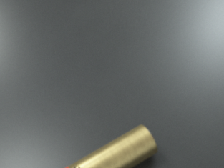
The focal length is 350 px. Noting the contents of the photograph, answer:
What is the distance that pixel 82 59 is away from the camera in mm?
198

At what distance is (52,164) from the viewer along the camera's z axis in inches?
6.51

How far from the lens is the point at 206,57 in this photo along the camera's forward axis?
19.2 cm

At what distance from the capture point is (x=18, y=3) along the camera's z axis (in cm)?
23.0

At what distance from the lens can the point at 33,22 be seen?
0.218 metres

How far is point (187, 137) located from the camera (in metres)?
0.167

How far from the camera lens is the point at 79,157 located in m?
0.166

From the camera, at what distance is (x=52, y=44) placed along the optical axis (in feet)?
0.677
